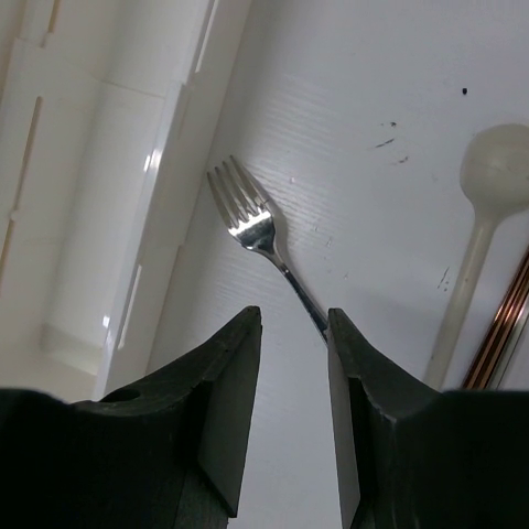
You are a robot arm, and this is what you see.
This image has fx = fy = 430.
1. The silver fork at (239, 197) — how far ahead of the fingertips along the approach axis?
117 mm.
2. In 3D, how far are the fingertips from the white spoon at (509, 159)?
148 mm.
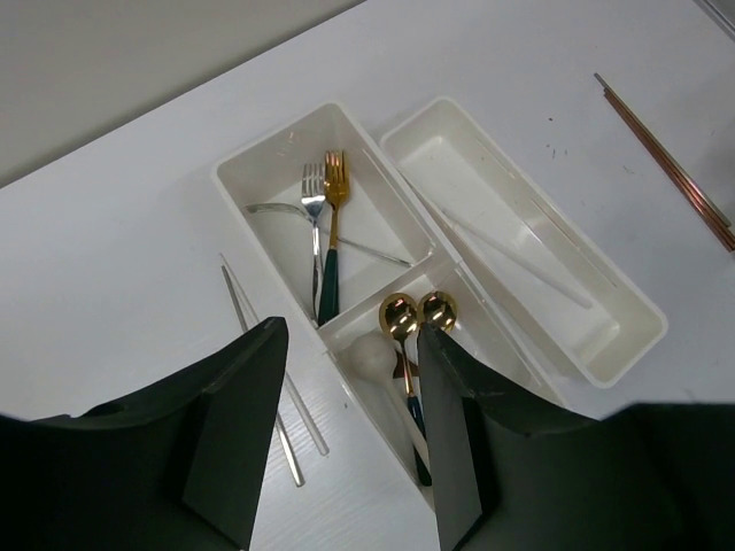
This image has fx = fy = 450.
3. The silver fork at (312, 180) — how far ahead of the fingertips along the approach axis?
299 mm.
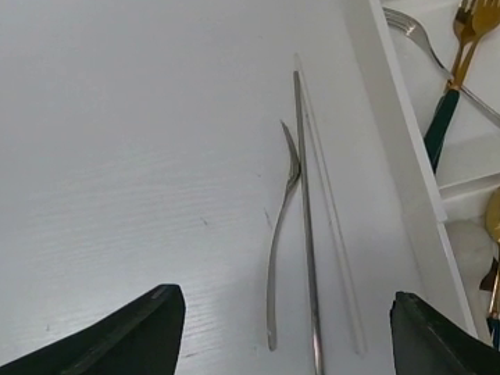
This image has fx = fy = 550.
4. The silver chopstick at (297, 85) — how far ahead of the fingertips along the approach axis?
273 mm.
